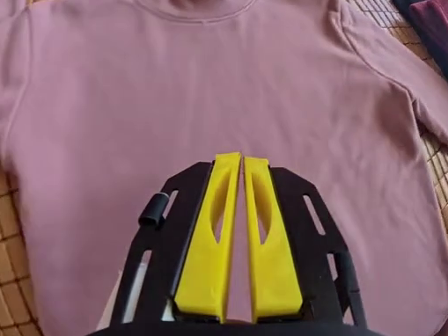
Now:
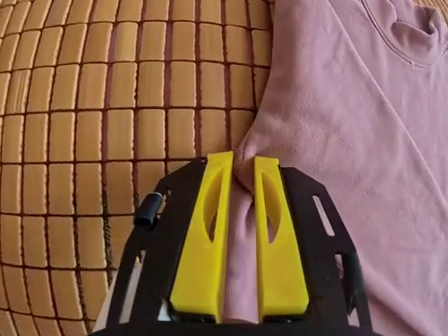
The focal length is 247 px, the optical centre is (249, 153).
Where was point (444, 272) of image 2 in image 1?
hidden
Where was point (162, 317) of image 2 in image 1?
on the gripper
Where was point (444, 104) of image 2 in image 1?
[271, 45]
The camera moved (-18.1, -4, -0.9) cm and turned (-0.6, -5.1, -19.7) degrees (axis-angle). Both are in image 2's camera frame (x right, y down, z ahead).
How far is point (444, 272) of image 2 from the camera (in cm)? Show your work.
In image 1: hidden, so can't triangulate
Depth by eye ≈ 23.2 cm
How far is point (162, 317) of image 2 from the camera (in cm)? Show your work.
In image 1: it moves with the camera, so can't triangulate
Depth by eye ≈ 5.5 cm
